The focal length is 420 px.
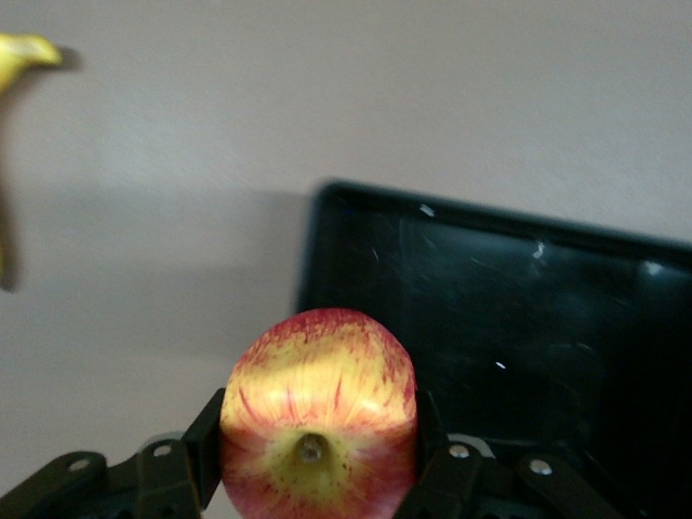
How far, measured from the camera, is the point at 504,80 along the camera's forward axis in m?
0.297

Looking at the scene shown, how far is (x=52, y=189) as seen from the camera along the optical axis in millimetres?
316

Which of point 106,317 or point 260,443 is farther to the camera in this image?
point 106,317

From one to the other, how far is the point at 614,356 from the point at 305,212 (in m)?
0.267

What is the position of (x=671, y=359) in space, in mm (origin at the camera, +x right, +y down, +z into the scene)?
(255, 75, 328)

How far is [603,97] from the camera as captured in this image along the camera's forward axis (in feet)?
0.976

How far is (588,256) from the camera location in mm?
316

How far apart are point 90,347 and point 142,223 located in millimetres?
112

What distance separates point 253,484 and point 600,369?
30.7 cm

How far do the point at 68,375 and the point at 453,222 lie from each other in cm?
33.2

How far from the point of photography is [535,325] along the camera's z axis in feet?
1.065

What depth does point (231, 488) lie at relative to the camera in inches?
5.04

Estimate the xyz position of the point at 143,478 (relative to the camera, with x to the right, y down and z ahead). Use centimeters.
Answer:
(-4.9, 5.1, 10.0)

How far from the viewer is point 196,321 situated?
1.083 ft

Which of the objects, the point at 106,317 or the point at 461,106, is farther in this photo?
the point at 106,317

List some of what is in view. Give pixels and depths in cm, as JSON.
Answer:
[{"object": "apple", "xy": [318, 421], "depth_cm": 12.2}]

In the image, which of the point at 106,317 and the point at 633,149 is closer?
the point at 633,149

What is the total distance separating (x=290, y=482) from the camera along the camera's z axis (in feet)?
0.417
